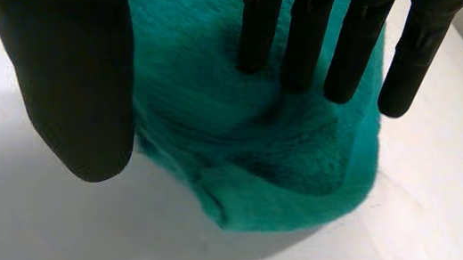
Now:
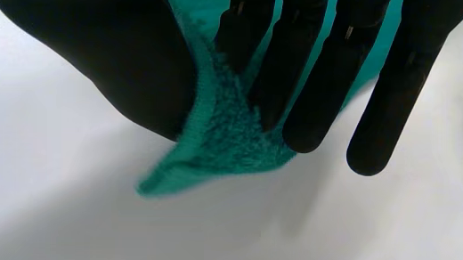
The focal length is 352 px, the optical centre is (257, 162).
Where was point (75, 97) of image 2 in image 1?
out of view
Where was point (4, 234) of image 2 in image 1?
out of view
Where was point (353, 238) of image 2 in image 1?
out of view
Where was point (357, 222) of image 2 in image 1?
out of view
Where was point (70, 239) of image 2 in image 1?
out of view
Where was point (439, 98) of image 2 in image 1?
out of view
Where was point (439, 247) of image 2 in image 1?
out of view
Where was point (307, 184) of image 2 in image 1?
out of view
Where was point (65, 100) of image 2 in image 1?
out of view
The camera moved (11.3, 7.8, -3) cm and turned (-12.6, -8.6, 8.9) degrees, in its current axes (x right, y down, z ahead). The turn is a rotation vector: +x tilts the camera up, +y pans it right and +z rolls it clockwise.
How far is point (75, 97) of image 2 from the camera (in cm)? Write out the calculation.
Same point in image 1: out of view, so can't triangulate
Depth by eye ≈ 18.1 cm
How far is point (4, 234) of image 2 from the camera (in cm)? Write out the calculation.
Same point in image 1: out of view, so can't triangulate
Depth by eye ≈ 15.9 cm
